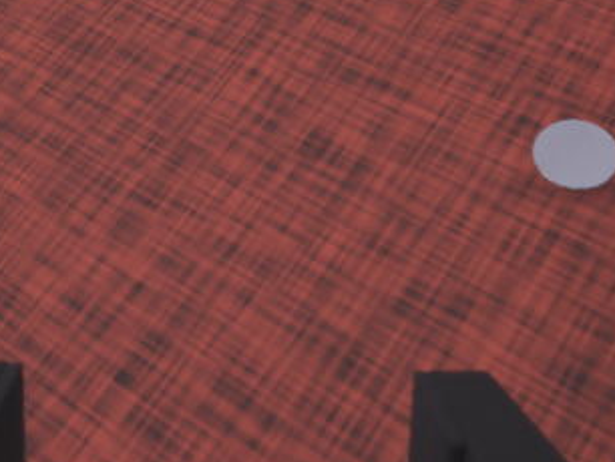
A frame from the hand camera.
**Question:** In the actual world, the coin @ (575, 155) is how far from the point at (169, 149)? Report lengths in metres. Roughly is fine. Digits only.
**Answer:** 0.12

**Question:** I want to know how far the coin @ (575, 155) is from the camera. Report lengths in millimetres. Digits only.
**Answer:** 281

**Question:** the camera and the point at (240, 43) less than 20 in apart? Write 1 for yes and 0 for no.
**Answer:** 1

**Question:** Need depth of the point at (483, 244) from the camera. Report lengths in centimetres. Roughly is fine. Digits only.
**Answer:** 27

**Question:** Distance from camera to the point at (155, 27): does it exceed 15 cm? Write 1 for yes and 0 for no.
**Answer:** 1

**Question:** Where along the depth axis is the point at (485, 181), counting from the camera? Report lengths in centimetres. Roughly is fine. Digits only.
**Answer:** 28

